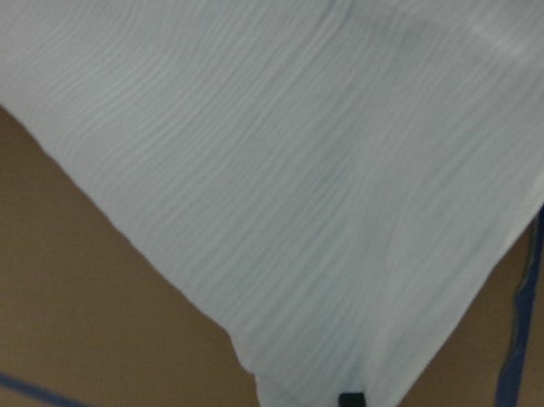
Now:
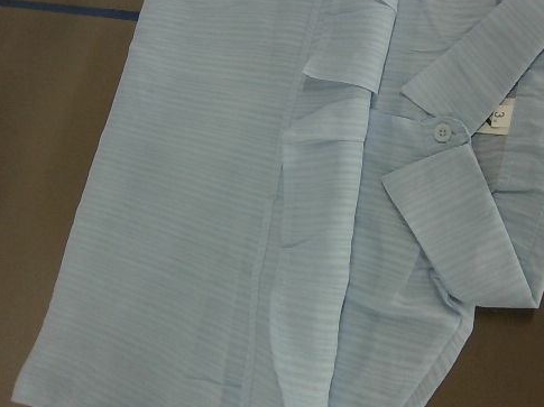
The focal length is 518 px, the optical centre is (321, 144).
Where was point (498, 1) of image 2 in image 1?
out of view
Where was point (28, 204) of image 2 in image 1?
out of view
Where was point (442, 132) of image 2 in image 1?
out of view
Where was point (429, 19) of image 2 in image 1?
out of view
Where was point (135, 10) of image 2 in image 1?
out of view
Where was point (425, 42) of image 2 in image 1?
out of view
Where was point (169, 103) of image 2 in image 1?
out of view
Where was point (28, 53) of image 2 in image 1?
out of view
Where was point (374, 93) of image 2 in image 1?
out of view
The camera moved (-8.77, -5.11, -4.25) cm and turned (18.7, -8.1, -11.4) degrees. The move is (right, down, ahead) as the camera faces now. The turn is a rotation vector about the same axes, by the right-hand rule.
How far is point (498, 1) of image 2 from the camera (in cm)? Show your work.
In image 1: out of view, so can't triangulate
Estimated depth ~ 35.5 cm
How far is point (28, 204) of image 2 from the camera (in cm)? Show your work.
In image 1: out of view, so can't triangulate
Estimated depth ~ 50.4 cm
